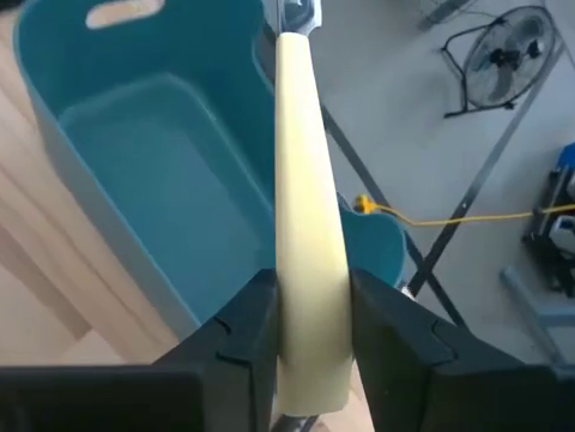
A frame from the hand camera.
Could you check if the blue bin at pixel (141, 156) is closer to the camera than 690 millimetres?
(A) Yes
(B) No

A

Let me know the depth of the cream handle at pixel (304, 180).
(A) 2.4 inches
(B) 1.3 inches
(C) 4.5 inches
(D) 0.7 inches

C

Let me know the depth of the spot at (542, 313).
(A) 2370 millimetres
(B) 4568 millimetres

A

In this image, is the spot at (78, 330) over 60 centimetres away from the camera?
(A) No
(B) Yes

A

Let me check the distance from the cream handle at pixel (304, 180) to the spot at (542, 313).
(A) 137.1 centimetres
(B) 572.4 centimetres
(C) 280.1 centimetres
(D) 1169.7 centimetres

C

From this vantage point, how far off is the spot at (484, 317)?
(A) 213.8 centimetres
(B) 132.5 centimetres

A

